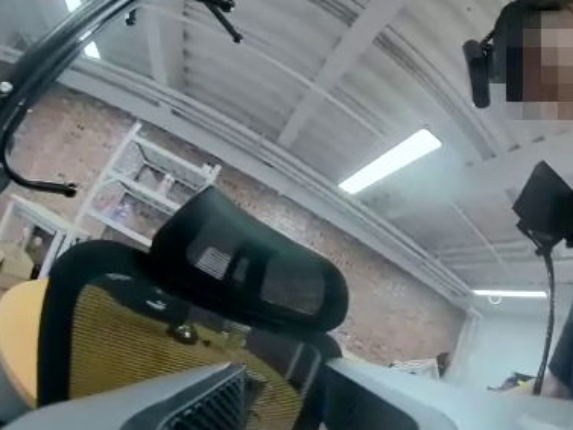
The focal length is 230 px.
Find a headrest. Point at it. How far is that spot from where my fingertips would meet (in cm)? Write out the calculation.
Where the fingertips would meet: pixel (293, 349), depth ≈ 11.0 cm
Headrest: pixel (225, 260), depth ≈ 33.3 cm
Forward = object depth - fingertip depth = 33.3 - 11.0 = 22.3 cm
Right of the fingertips ≈ -8.4 cm
Down from the fingertips ≈ -2.9 cm
Total distance = √(forward² + right² + down²) = √(22.3² + (-8.4)² + (-2.9)²) = 24.0 cm
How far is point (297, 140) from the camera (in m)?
2.780
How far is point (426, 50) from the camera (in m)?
1.207
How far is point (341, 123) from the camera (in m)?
2.241
